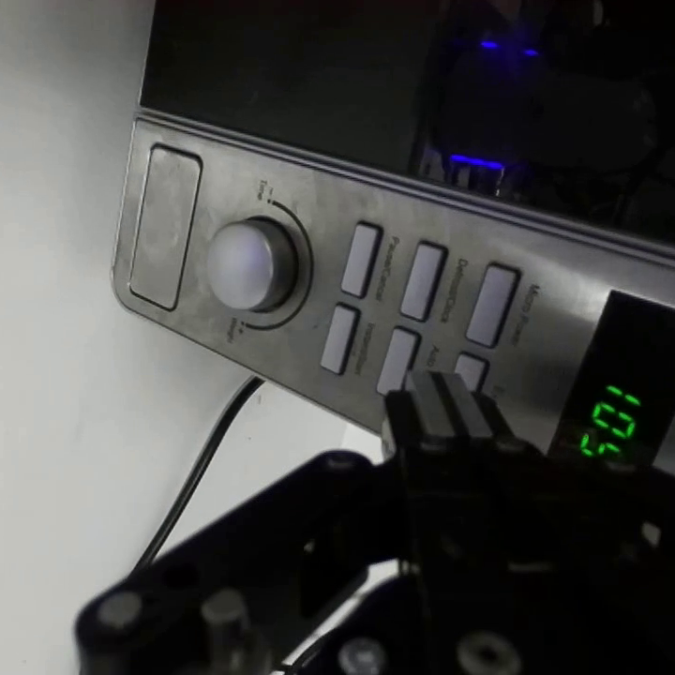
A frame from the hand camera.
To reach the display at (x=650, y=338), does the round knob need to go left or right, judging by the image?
Right

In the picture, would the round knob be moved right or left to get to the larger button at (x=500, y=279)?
Right

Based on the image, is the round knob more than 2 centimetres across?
Yes

